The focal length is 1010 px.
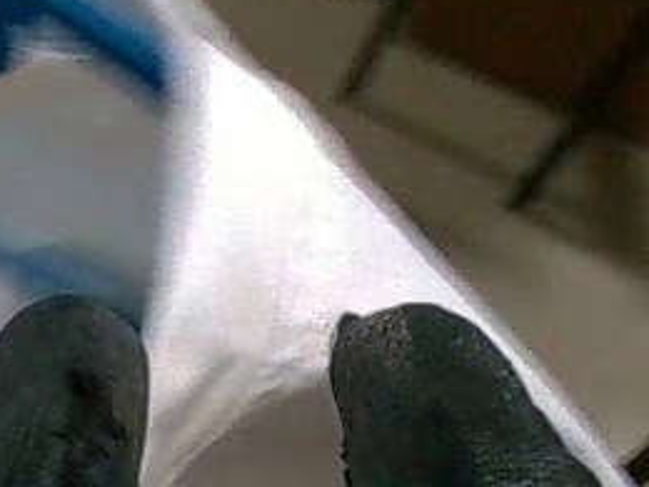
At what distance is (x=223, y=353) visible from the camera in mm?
113

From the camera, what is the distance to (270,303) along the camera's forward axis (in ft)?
0.40

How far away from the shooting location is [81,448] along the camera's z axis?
2.73 inches

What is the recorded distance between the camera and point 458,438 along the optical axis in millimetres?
72
